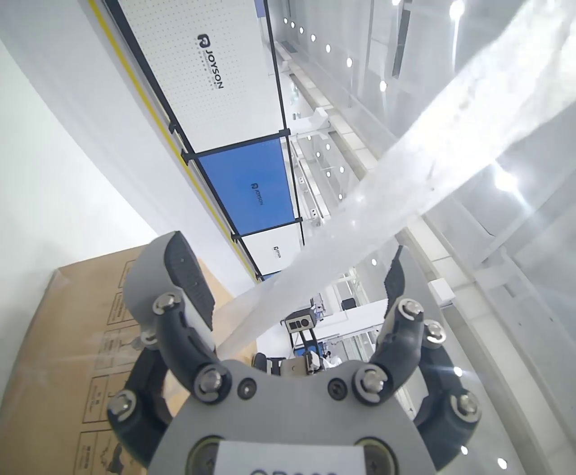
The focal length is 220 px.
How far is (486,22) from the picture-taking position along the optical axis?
2664 mm

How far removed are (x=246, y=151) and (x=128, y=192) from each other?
134.3 cm

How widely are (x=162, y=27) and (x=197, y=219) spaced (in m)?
1.59

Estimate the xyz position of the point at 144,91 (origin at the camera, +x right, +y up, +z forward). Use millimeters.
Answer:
(-1246, 1225, 1709)

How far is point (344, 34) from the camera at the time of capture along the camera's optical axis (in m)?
5.86

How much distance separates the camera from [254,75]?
6.031 ft

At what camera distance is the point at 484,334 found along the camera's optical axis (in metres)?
4.08

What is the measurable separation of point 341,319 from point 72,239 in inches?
236.14

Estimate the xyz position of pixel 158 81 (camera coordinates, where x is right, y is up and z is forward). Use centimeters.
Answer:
(-113.8, 131.9, 172.5)

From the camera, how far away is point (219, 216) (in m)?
2.90

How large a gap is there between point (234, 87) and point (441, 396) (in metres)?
2.36

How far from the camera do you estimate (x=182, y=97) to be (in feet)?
6.06

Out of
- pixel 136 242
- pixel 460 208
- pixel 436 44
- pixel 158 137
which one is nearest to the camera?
pixel 136 242

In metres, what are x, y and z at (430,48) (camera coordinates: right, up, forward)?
(2.649, 3.647, 3.822)

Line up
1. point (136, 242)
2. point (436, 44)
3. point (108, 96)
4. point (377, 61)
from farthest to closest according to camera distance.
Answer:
point (377, 61) > point (436, 44) > point (108, 96) > point (136, 242)

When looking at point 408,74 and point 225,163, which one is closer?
point 225,163

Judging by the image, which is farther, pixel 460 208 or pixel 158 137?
pixel 460 208

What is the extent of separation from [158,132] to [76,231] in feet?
6.48

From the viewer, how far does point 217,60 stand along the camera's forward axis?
1.71m

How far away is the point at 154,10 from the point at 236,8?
591 mm

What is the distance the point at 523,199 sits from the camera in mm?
3261

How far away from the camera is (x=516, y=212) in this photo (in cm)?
345.1
